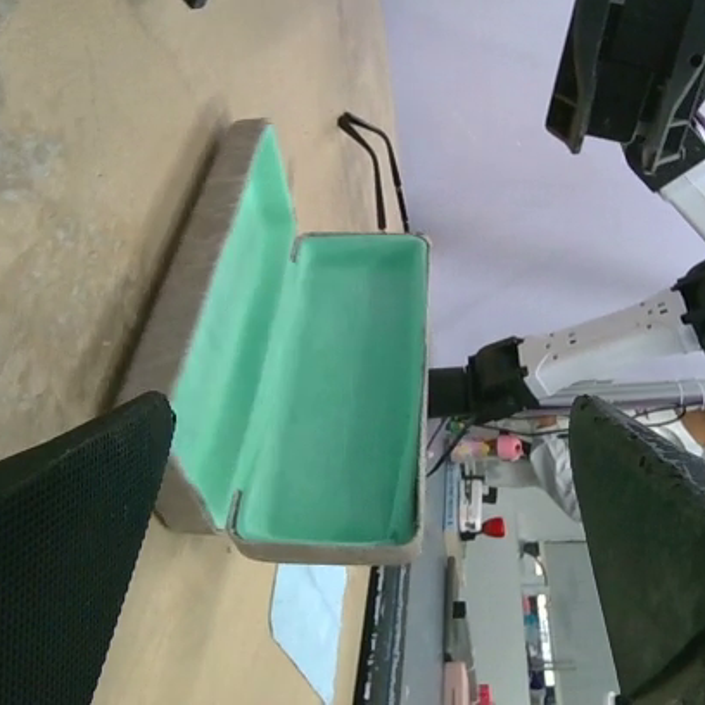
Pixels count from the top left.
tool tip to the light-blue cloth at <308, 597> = 26.0 centimetres.
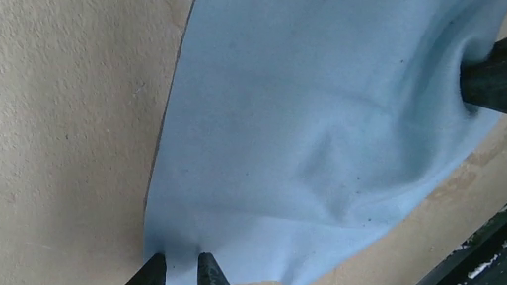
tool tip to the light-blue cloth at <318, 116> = 7.3 centimetres.
